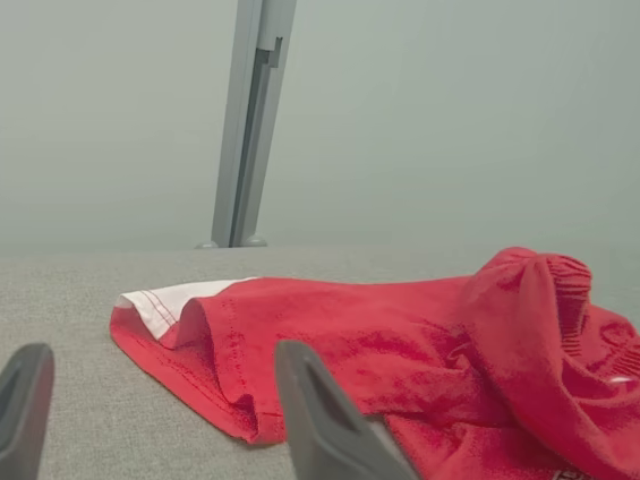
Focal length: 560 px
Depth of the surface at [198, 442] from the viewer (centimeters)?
It's 24.4 centimeters away.
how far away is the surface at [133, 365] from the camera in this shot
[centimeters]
It's 28.3 centimeters away.
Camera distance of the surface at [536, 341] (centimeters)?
About 24.9 centimeters from the camera.
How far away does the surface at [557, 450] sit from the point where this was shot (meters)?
I'd estimate 0.252 meters.
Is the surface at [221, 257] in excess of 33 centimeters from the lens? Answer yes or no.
yes
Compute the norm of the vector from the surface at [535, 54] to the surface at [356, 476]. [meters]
Roughly 0.890 meters.
